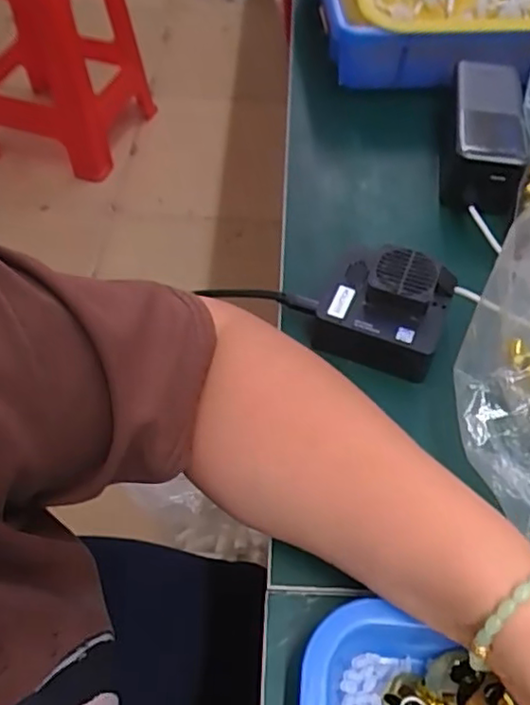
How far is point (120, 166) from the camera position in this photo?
5.409ft

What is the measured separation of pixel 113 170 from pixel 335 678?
4.998ft

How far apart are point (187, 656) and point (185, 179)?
52.54 inches

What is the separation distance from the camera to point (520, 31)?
1.714 feet

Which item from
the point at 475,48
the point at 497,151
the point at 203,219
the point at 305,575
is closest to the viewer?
the point at 305,575

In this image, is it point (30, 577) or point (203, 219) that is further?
point (203, 219)

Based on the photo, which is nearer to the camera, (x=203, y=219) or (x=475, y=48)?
(x=475, y=48)

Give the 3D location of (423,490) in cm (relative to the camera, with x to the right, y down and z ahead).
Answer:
(6.7, 5.9, 25.7)

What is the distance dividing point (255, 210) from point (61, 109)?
538 millimetres

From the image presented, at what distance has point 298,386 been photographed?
0.30 m

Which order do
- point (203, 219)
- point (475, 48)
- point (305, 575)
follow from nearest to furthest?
point (305, 575) → point (475, 48) → point (203, 219)

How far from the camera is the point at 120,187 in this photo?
1.60 metres

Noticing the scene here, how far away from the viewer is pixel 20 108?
1.55m

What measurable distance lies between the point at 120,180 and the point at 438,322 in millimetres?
1411

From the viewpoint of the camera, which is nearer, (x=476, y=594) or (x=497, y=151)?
(x=476, y=594)

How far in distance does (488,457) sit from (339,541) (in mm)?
103

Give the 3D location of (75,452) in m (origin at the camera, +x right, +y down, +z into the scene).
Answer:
(-0.079, 0.042, 0.257)

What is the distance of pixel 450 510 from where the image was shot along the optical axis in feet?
0.82

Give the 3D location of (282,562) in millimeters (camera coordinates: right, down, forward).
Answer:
(9, 112, 321)

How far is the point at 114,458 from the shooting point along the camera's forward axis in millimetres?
287

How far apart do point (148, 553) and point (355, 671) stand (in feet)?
1.06

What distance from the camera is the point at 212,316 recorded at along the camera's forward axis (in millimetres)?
329

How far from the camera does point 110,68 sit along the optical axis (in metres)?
1.72
